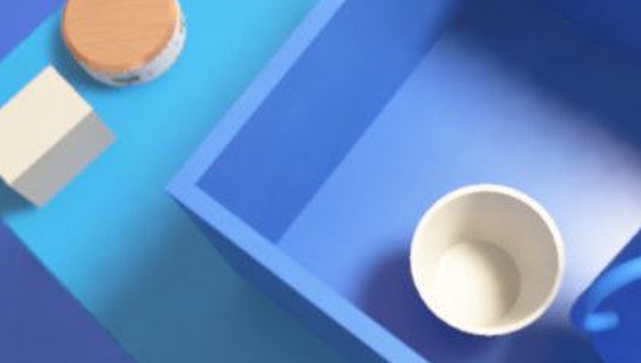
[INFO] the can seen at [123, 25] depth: 72.7 centimeters
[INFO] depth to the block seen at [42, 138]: 67.8 centimeters
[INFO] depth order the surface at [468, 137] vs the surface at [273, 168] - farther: The surface at [468, 137]
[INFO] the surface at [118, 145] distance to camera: 74.0 centimeters
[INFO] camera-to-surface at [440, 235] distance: 65.7 centimeters
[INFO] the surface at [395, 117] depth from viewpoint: 72.6 centimeters
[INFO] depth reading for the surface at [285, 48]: 51.1 centimeters
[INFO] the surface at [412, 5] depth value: 62.7 centimeters
